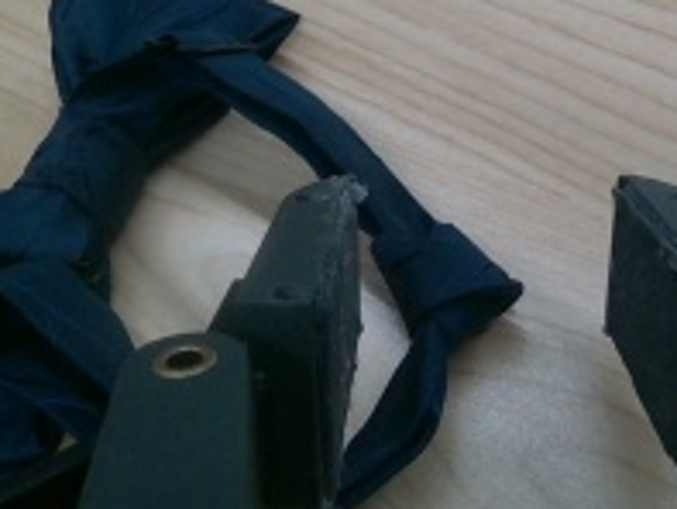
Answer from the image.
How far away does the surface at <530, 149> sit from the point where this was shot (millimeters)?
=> 140 mm
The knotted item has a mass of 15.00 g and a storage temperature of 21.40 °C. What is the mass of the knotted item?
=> 15.00 g
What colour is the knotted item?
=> Dark blue
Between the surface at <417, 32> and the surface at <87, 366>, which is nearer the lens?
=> the surface at <87, 366>
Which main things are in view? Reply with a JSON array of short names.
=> ["knotted fabric", "gripper jaws", "flat surface"]
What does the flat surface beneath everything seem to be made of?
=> It seems to be made of light wood or a wood-grain material.
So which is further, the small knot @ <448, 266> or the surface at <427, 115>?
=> the surface at <427, 115>
